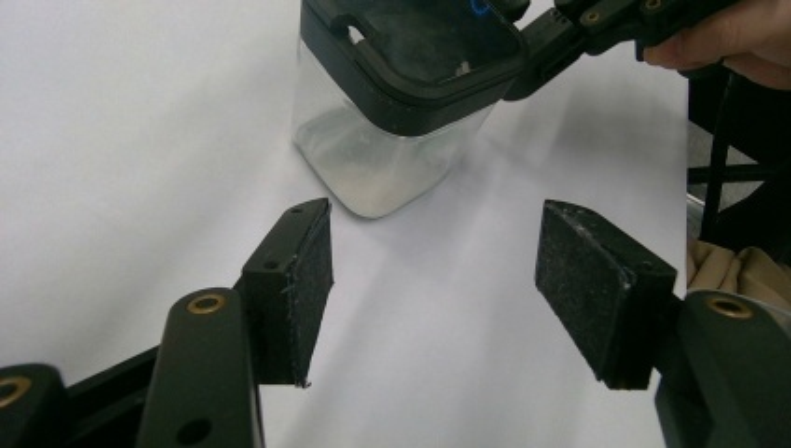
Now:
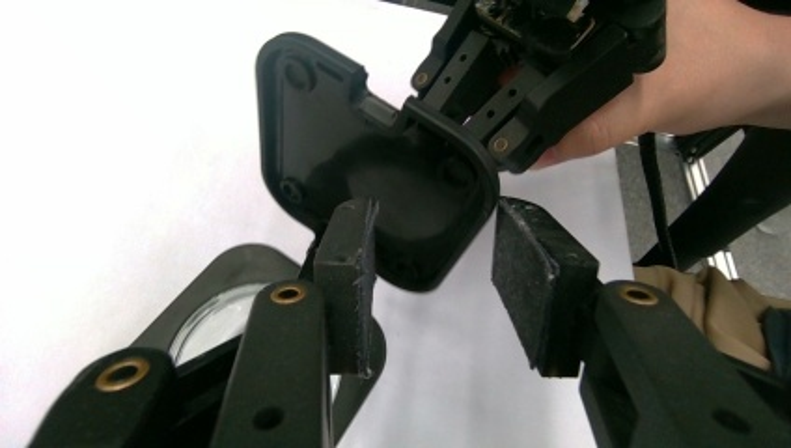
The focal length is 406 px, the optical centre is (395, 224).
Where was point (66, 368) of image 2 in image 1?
[168, 80]
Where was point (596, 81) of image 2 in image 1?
out of view
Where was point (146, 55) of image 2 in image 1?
out of view
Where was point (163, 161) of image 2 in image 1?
out of view
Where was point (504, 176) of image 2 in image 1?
[582, 85]
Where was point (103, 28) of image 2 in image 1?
out of view
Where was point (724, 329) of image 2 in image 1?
[763, 286]
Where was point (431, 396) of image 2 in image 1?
[480, 216]
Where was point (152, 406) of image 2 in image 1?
on the gripper
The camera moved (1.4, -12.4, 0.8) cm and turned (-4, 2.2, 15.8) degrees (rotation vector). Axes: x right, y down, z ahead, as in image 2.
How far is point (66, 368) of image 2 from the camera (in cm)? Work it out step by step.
Same point in image 1: (168, 80)
Lens distortion: small
Without the rotation = (168, 80) rotated by (4, -2.2, -15.8) degrees = (105, 117)
Shift in y = 117 − 368 = -251 px
Pixels from centre = 117 − 224 = -107 px
Depth = (focal length × move down − pixels from centre × move ahead) / shift = (406 × (-12.4) − (-107) × 0.8) / (-251) = (-5034.4 − (-85.6)) / (-251) = -4948.8 / (-251) = 19.7 cm
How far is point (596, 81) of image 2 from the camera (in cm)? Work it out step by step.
Same point in image 1: out of view, so can't triangulate
Depth ≈ 13.4 cm
